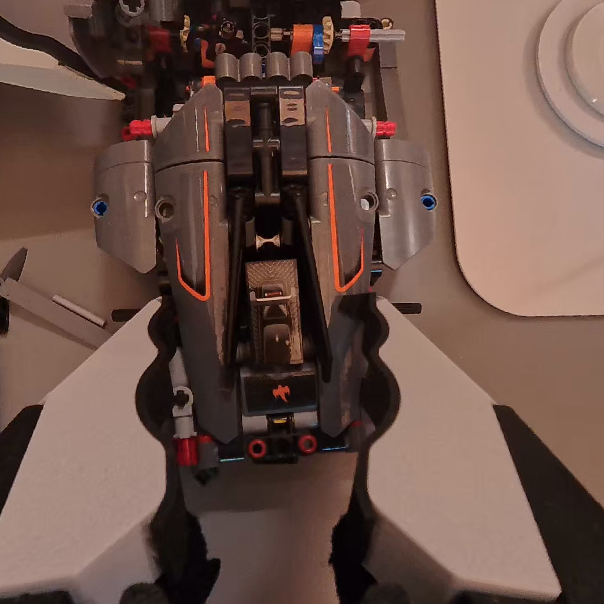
The distance between the camera and the beige table near 555,421 comes out to 19.9 centimeters.
The distance between the camera and the spot at pixel 529,512 comes out to 7.1 centimeters.
The distance between the camera and the lego car near 266,211 comes out to 14.7 centimeters.
The distance between the camera and the spot at pixel 556,136 comes out to 22.7 centimeters.
The distance between the camera and the spot at pixel 117,553 comes out to 6.0 centimeters.
The distance between the camera and the spot at pixel 29,14 comes out to 21.7 centimeters.
From the lens, the spot at pixel 346,223 is about 14.6 centimeters away.
The distance between the lens and the spot at pixel 98,405 is 8.5 centimeters.
